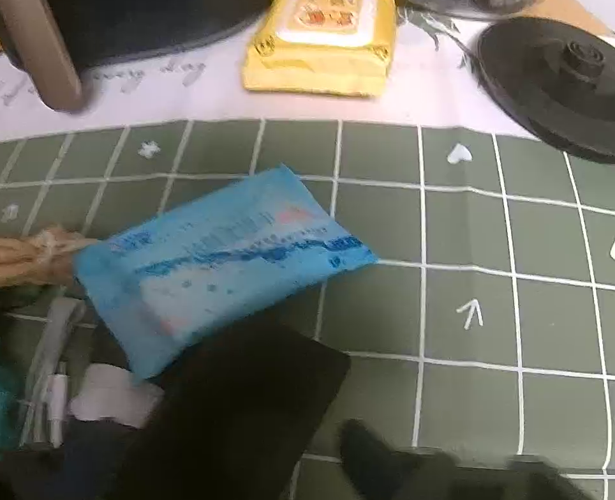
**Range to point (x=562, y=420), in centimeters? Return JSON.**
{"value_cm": 18.6}

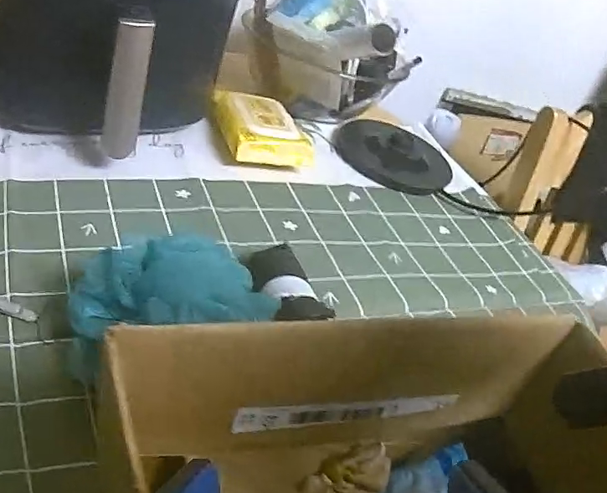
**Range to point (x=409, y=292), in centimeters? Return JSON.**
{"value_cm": 57.6}

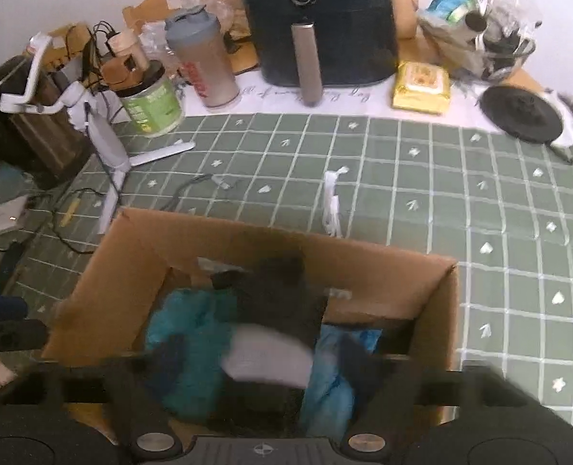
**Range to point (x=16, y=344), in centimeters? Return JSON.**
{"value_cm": 15.8}

